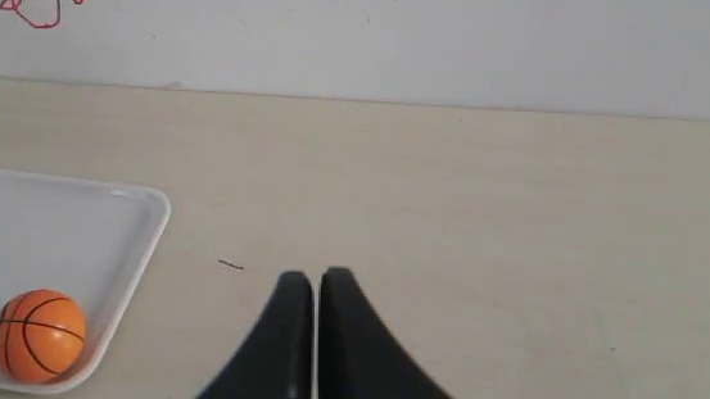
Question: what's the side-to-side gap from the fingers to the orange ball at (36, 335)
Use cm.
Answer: Around 17.4 centimetres to the left.

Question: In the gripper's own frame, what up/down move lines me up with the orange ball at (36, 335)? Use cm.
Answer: The gripper should go 18.1 centimetres down.

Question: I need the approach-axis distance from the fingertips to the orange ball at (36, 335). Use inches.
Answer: 9.4 inches or so.

